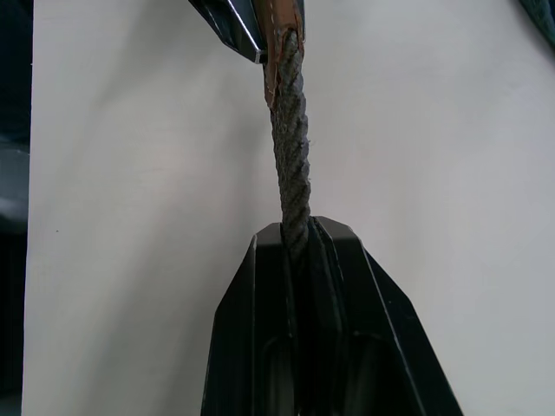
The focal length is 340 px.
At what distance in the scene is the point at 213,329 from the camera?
0.201 ft

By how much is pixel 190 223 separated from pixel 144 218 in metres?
0.024

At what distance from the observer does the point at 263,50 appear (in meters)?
0.090

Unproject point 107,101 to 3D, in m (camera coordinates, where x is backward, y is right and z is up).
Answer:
(-0.199, -0.101, 0.062)

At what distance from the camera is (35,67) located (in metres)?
0.212

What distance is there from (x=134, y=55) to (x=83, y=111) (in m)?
0.048

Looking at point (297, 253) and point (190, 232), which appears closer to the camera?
point (297, 253)

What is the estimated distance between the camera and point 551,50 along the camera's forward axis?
19.1 centimetres

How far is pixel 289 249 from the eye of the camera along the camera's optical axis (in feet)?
0.238

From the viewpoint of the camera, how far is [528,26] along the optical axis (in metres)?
0.198

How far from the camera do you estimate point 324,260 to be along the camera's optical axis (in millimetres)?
68

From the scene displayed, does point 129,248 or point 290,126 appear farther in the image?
point 129,248

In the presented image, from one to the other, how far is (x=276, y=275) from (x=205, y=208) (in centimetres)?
11.3

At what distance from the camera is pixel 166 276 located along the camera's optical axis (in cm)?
16.0

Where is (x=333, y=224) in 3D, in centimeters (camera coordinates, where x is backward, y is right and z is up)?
(-8.0, 1.3, -0.4)

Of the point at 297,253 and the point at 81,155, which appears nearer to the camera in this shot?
the point at 297,253

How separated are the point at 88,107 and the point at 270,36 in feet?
0.535

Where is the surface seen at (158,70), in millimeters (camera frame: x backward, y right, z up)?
(-204, -72, 82)

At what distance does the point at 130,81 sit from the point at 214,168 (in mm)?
83

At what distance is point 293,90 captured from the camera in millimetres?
75
